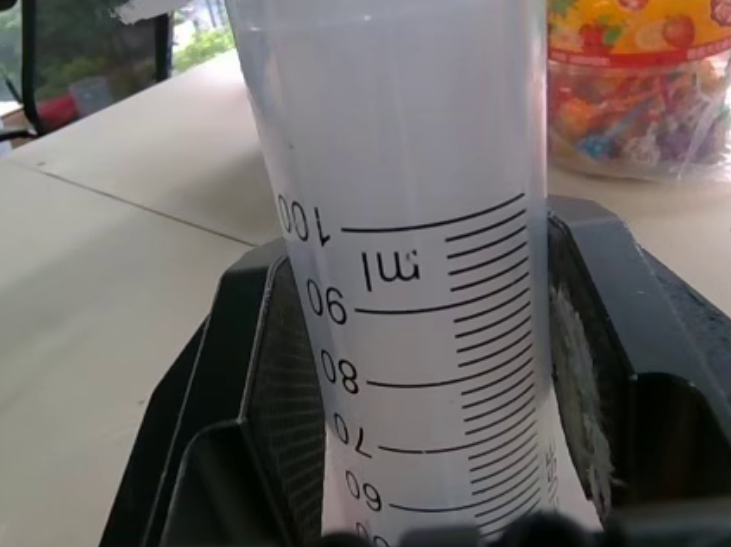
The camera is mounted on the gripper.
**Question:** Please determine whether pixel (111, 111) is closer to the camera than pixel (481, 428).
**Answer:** No

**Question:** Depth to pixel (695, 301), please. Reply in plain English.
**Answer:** It's roughly 68 millimetres from the lens.

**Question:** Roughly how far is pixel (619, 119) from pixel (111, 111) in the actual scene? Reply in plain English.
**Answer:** I'd say 458 millimetres.

